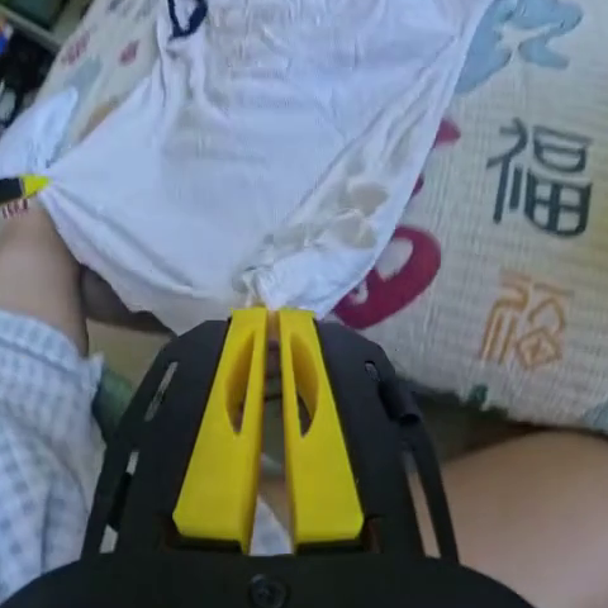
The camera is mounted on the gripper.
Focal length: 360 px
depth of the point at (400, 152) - 208 millimeters
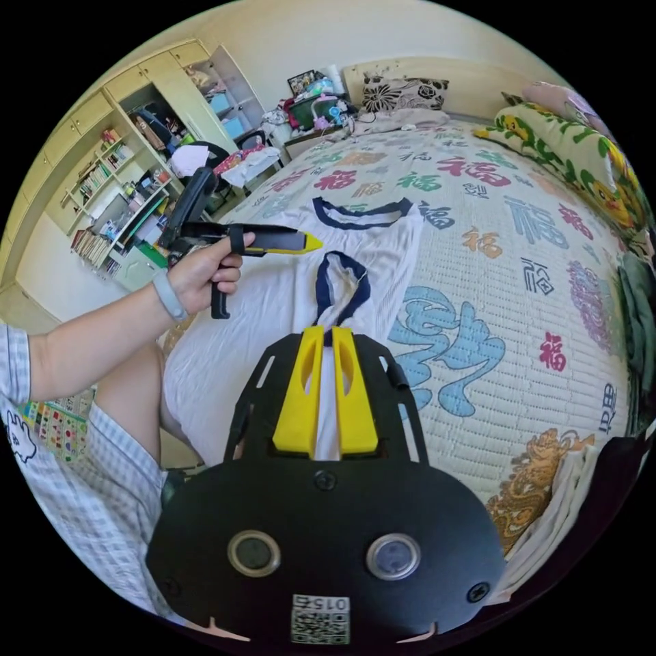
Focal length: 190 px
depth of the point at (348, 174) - 374 millimeters
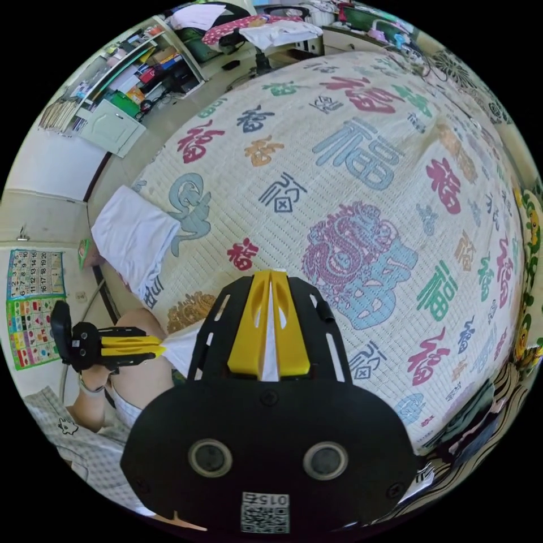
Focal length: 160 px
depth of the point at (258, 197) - 198 millimeters
